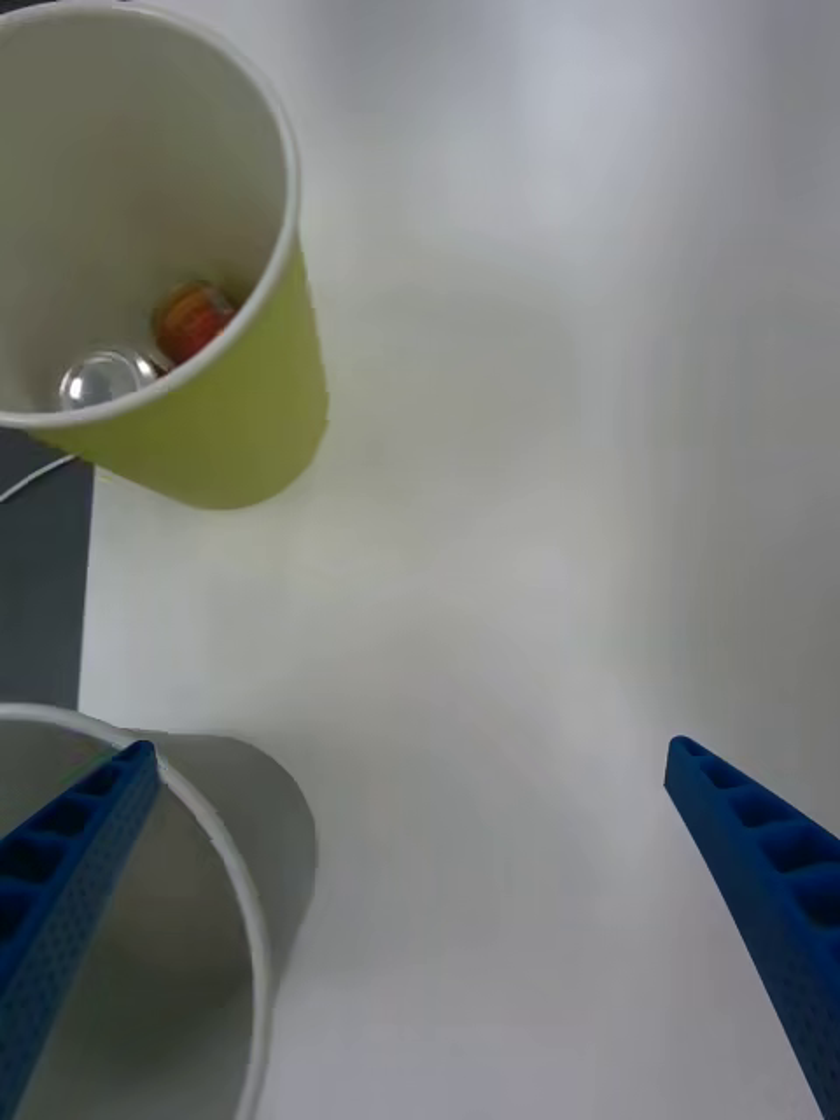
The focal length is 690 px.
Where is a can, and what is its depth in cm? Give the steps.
Location: (191, 319)
Endpoints: (158, 344), (221, 294)
Apparent span = sqrt((221 - 158)^2 + (344 - 294)^2) = 80 px
Physical span: about 5.7 cm
Distance from the camera = focal length * physical span / apparent span = 690 * 5.7 / 80 = 49.2 cm
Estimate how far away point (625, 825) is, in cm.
45.6
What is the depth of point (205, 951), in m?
0.447
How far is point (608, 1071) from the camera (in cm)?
42.6
